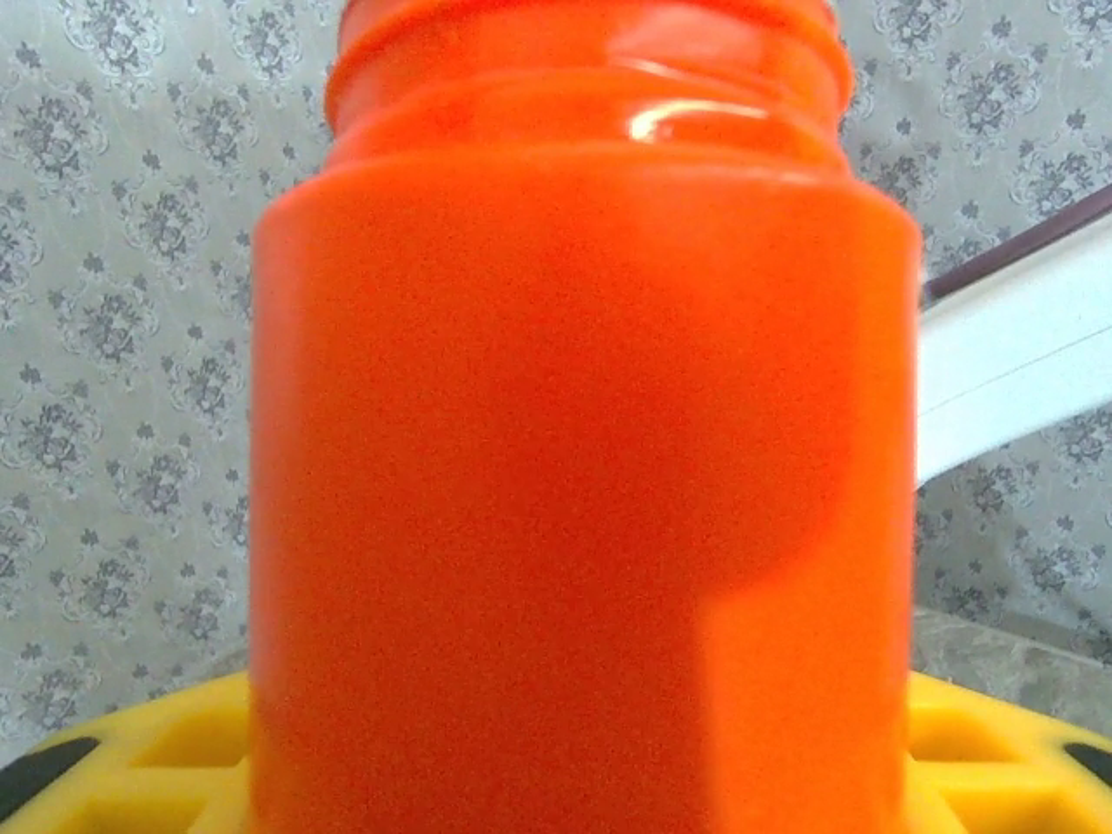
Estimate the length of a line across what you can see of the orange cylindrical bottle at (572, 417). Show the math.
Real span ≈ 5.4 cm
Edge pixels: (252, 417), (913, 417)
Apparent span = 913 - 252 = 661 px
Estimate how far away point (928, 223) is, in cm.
56.7
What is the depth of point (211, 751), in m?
0.069
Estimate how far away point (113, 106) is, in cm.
47.5
